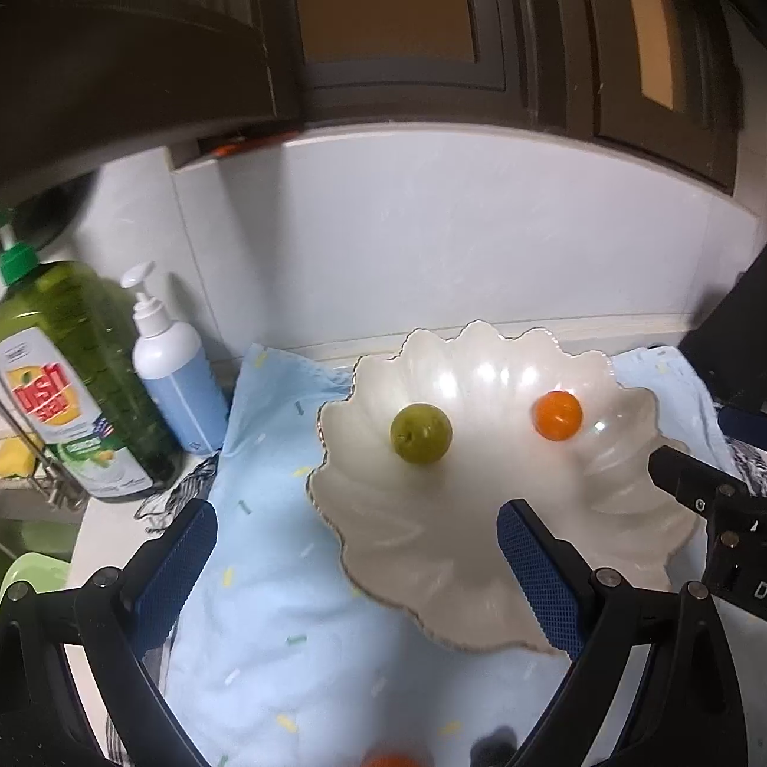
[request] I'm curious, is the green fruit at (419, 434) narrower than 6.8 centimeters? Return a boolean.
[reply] True
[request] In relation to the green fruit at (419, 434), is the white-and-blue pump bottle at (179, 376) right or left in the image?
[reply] left
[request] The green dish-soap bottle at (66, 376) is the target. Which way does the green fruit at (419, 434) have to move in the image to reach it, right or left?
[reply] left
